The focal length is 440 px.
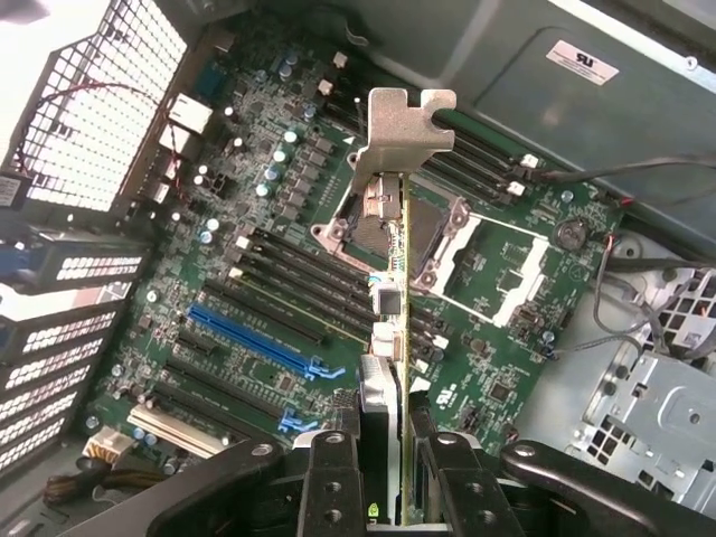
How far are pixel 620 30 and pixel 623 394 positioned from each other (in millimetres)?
188

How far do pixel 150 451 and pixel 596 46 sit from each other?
357 mm

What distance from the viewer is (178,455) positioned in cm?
31.1

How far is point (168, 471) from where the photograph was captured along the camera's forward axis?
307 millimetres

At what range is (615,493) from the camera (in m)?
0.09

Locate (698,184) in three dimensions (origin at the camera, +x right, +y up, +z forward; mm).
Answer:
(191, 50, 243)

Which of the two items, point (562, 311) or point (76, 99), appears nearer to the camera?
point (76, 99)

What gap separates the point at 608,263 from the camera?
326mm

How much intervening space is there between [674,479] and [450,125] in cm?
25.7

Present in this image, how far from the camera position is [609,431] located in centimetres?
31.8

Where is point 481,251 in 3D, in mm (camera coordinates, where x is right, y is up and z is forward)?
(88, 16, 312)

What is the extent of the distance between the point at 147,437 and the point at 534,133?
334 mm

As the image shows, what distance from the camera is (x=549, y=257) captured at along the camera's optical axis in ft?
1.03

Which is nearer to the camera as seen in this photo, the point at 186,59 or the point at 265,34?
the point at 186,59

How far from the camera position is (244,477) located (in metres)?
0.10

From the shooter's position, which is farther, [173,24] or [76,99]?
[173,24]

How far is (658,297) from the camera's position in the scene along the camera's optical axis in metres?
0.33

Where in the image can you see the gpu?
(404, 239)

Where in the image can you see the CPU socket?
(369, 218)
